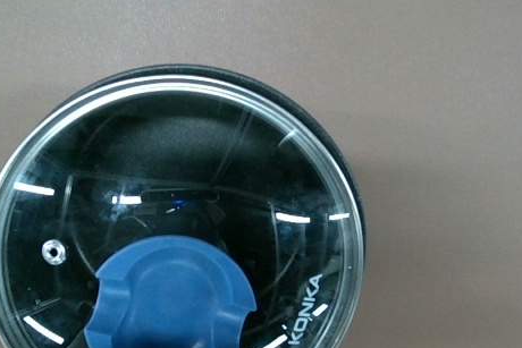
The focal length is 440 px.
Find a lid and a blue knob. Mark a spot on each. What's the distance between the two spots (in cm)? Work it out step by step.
Lid: pixel (174, 242), depth ≈ 14.9 cm
Blue knob: pixel (176, 299), depth ≈ 15.2 cm
Offset in the image plane ≈ 2.0 cm
Depth offset = 15.2 - 14.9 = 0.3 cm
Distance = sqrt(offset in the image plane^2 + depth offset^2) = sqrt(2.0^2 + 0.3^2) = 2.0 cm
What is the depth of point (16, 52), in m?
0.253
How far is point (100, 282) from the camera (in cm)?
15.0
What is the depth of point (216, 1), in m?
0.249
